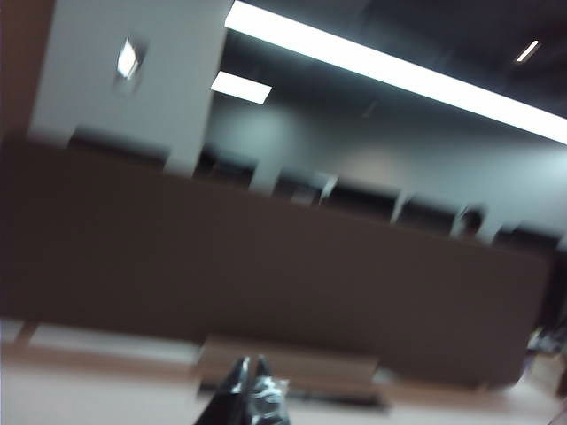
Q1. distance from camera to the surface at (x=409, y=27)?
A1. 3.657m

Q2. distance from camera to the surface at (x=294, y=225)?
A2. 0.824m

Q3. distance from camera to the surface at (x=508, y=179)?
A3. 4.812m

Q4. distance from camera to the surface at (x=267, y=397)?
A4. 0.081m

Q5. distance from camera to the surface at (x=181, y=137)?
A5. 2.231m

